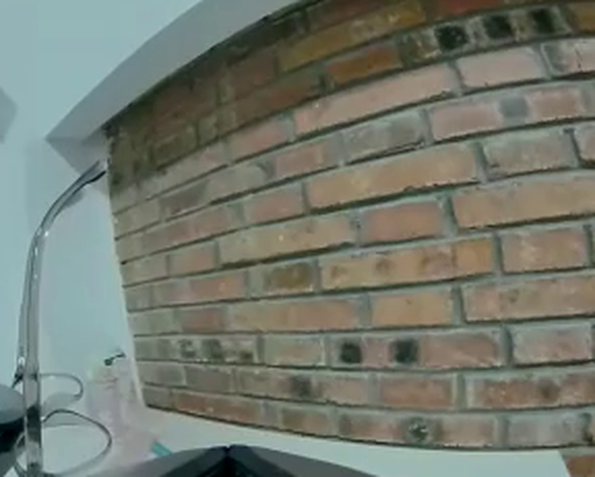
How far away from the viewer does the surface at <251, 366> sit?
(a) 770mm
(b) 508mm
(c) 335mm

b

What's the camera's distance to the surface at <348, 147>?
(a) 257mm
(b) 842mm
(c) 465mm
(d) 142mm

c

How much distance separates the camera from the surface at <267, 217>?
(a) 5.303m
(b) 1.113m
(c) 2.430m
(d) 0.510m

d

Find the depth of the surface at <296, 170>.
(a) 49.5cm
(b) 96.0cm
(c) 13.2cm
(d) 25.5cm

a

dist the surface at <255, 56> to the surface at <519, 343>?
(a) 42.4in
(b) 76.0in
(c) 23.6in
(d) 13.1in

c

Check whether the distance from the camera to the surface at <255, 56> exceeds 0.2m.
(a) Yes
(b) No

a

